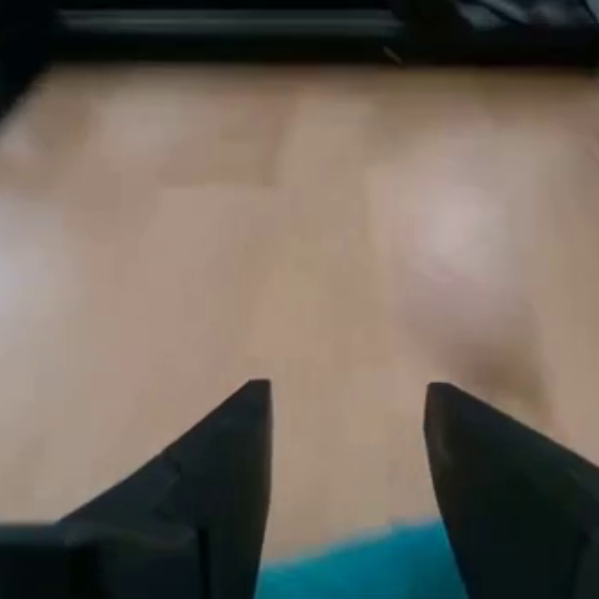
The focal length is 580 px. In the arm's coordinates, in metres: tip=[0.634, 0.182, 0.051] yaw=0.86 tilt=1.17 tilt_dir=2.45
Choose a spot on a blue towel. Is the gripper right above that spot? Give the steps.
Blue towel: at (372, 592)
Going straight down, the gripper lands at: (348, 537)
Offset right in the picture ≈ 0.004 m
Offset up in the picture ≈ -0.014 m
Picture right, in the arm's axes = (cos(yaw), sin(yaw)) = (cos(0.86), sin(0.86)) = (0.652, 0.758)
Picture up, in the arm's axes = (-sin(yaw), cos(yaw)) = (-0.758, 0.652)
Move = offset right · picture right + offset up · picture up = 0.004 · (0.652, 0.758) + (-0.014) · (-0.758, 0.652) = (0.013, -0.006) m
Target = tip + move = (0.634, 0.182) + (0.013, -0.006) = (0.647, 0.176) m
Length of the move = √(0.013² + (-0.006)²) = 0.014 m
Lined up (within 0.02 m)? 0.014 < 0.02, so yes
